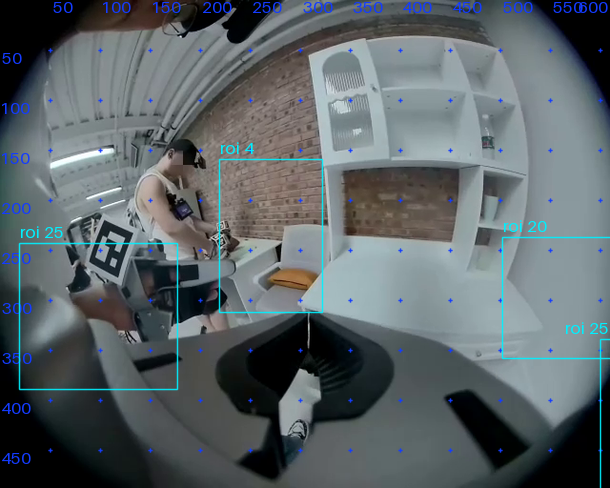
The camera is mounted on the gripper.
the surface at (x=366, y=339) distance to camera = 7 cm
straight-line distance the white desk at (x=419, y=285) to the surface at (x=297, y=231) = 90 cm
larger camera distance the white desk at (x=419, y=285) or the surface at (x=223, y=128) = the surface at (x=223, y=128)
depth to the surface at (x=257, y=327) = 8 cm
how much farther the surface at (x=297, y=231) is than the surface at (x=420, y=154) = 58 cm
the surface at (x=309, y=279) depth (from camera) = 100 cm
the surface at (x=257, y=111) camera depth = 97 cm
